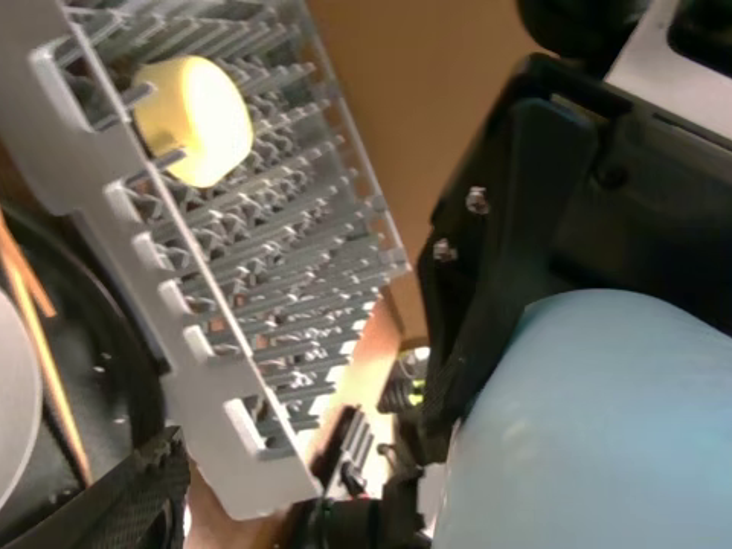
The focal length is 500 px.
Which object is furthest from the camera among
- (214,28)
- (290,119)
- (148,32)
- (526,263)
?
(290,119)

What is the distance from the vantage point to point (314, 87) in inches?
29.84

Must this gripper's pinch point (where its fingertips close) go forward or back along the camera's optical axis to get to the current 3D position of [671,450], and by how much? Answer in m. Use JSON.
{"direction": "back", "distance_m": 0.021}

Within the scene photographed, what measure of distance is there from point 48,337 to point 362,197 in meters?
0.562

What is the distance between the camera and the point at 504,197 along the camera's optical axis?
0.112 meters

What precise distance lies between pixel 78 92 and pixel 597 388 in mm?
373

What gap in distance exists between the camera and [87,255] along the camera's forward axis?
363 millimetres

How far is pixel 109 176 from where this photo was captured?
0.337 metres

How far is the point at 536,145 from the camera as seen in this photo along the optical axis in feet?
0.376

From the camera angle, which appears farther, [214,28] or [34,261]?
[214,28]

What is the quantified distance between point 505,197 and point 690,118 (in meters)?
0.064

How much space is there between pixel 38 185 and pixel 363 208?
1.616ft

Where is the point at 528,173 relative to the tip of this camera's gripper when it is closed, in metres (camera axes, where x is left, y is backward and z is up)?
(-0.044, -0.018, 0.057)

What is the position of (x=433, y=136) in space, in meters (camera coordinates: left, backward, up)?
(-0.114, -0.853, 0.235)

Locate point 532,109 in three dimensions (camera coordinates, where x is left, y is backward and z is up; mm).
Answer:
(-38, -116, 38)

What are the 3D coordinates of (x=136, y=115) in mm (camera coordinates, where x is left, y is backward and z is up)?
(193, -402, 134)

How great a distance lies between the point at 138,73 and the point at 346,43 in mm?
482

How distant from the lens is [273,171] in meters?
0.657

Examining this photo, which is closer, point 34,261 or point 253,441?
point 34,261

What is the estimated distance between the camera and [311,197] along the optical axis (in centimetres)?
68.2

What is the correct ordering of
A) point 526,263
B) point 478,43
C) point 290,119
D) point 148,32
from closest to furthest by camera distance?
point 526,263 → point 148,32 → point 290,119 → point 478,43

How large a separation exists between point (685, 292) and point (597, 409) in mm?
68

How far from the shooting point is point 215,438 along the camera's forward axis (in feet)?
1.355

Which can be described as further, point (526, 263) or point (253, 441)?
point (253, 441)

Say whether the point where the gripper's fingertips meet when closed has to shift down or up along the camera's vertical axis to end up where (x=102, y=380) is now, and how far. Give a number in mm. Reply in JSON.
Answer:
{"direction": "down", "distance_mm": 47}

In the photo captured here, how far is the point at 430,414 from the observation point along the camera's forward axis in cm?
10.8

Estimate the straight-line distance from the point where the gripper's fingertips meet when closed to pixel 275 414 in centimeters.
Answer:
31.2
